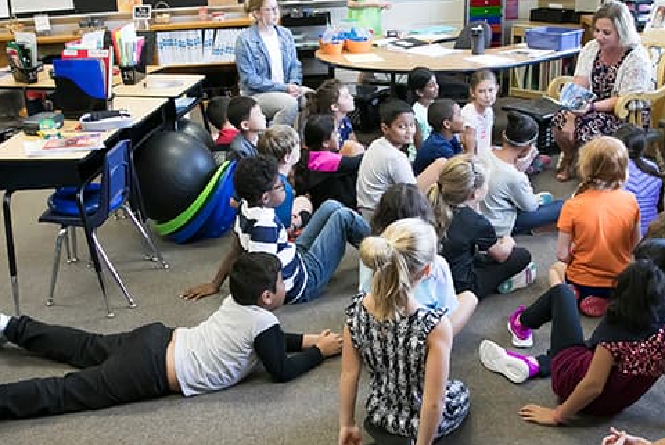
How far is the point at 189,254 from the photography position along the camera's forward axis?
163 inches

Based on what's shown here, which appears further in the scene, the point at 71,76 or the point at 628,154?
the point at 71,76

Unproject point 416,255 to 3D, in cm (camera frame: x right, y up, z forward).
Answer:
(23, -9, 203)

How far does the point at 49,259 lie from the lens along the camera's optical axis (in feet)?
13.8

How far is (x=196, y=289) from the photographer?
3.64 m

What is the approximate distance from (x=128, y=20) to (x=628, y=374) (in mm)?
6512

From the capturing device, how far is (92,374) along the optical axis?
2739 mm

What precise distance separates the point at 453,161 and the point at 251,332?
3.57 feet

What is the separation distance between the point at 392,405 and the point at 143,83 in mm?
3320

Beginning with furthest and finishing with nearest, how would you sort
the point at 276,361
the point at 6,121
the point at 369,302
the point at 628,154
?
the point at 6,121, the point at 628,154, the point at 276,361, the point at 369,302

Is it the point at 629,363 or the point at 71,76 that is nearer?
the point at 629,363

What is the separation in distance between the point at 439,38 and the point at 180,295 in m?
3.44

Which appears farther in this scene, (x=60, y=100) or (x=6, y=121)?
(x=6, y=121)

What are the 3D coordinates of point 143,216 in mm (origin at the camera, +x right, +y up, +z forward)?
(-1054, 29, 4232)

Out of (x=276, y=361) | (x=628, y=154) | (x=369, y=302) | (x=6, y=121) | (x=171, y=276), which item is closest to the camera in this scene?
(x=369, y=302)

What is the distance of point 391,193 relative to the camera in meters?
2.88

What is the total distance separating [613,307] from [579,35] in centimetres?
387

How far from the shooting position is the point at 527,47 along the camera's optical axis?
5.61 meters

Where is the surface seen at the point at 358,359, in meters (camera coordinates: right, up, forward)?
(0.08, -0.40, 2.20)

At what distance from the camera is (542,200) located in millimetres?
4198

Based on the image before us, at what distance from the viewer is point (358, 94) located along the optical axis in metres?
6.08

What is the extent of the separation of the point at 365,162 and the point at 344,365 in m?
1.75

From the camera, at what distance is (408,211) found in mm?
2844
